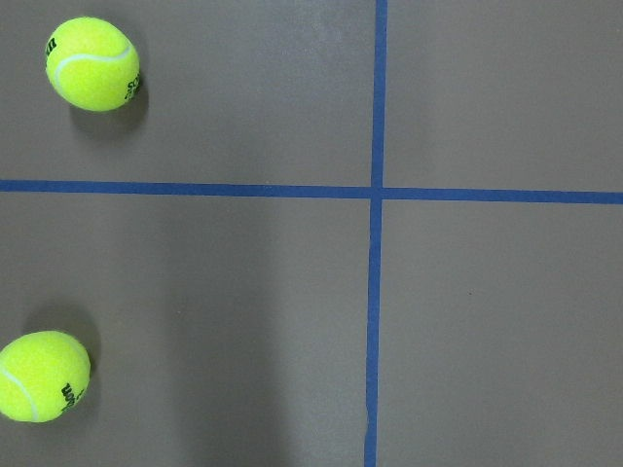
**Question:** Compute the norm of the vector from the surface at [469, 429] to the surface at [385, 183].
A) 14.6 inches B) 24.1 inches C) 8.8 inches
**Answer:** C)

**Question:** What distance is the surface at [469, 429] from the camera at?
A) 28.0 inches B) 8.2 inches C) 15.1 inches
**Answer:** C)

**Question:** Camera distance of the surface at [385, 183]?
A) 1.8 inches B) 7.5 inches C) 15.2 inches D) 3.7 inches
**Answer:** C)

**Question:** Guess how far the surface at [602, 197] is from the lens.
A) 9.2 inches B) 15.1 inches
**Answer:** B)

